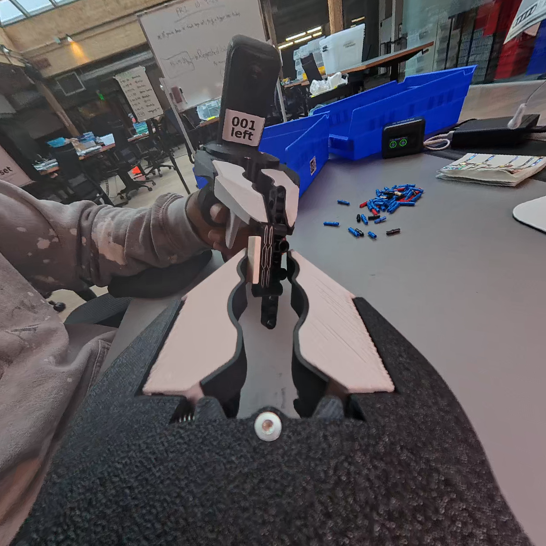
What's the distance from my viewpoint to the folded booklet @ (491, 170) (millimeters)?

325 millimeters

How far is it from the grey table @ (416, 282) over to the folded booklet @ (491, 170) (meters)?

0.234 meters

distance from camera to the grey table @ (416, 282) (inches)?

9.2 inches

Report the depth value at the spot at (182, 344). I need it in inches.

2.9 inches

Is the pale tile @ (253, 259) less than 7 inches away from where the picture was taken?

Yes

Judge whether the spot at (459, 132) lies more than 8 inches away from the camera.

Yes

